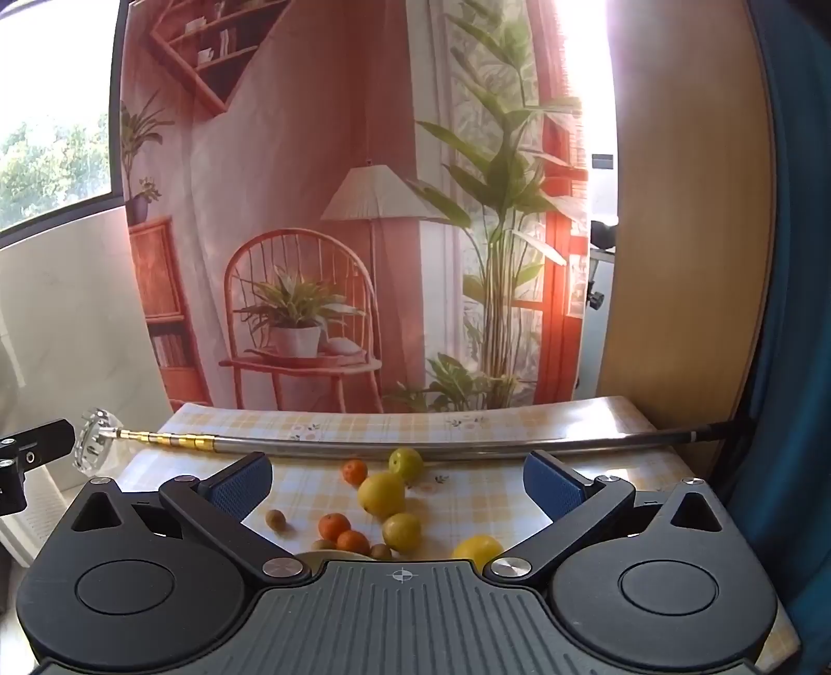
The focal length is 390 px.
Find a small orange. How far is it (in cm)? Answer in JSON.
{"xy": [333, 523], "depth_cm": 42.6}
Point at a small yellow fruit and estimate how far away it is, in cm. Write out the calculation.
Position in the image: (382, 490)
Opposite edges: (357, 495), (404, 495)
Span in the image = 404 - 357 = 47 px
Real span ≈ 5.8 cm
Depth = focal length · real span / span in the image = 390 · 5.8 / 47 = 48.1 cm
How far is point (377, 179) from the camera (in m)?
0.781
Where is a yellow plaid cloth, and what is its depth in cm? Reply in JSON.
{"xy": [460, 500], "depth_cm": 48.7}
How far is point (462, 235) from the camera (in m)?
0.813
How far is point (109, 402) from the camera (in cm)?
117.9
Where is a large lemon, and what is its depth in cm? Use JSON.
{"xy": [480, 549], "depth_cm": 35.8}
